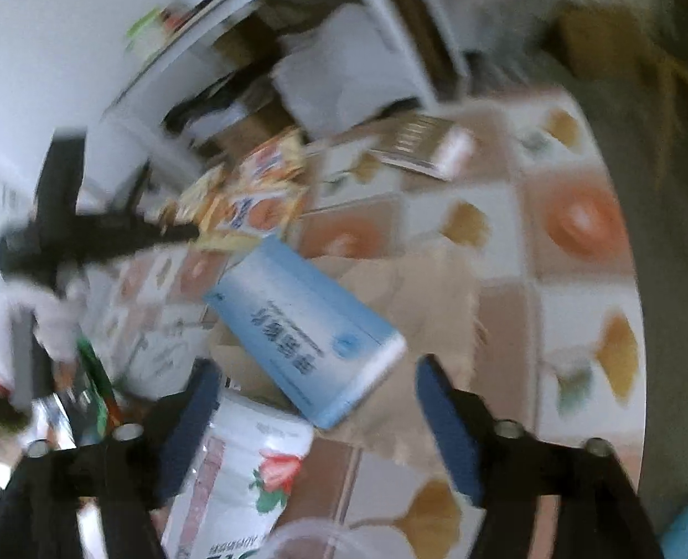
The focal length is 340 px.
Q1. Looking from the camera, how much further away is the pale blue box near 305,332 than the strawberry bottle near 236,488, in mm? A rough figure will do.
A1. 57 mm.

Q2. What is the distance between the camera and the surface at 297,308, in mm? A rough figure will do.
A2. 211 mm.

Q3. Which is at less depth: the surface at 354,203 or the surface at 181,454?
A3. The surface at 181,454.

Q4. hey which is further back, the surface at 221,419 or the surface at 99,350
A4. The surface at 99,350.

